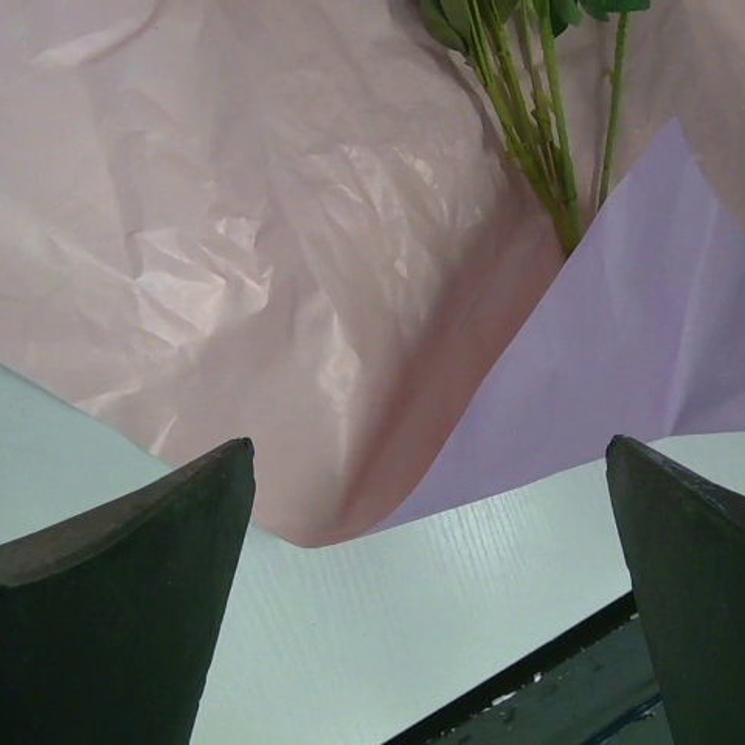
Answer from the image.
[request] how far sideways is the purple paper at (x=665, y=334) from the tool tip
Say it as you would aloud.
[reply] fourteen centimetres to the right
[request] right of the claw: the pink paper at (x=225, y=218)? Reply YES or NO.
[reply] NO
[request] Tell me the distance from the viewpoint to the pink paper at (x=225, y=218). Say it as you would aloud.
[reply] twenty-eight centimetres
